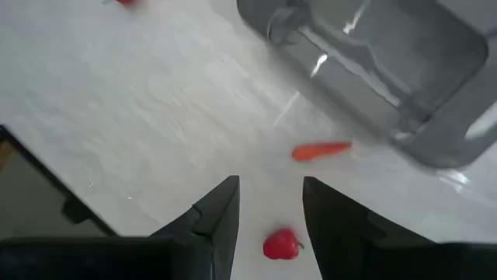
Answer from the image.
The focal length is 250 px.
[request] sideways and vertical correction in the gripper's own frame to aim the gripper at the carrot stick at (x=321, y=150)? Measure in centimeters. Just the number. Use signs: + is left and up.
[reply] (-6.0, -3.9)
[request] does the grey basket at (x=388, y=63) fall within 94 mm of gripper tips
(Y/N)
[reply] N
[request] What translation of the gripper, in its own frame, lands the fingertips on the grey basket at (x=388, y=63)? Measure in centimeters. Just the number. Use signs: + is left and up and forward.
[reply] (-11.9, 4.2, 15.0)
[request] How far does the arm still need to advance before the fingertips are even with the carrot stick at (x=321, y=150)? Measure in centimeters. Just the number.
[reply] 13.3
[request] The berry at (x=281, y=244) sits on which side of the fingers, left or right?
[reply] right
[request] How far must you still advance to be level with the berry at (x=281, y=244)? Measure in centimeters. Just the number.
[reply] 10.3
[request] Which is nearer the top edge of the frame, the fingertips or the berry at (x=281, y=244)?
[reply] the fingertips
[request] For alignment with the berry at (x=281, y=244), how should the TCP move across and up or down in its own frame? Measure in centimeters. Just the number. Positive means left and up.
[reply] (-2.1, -12.7)
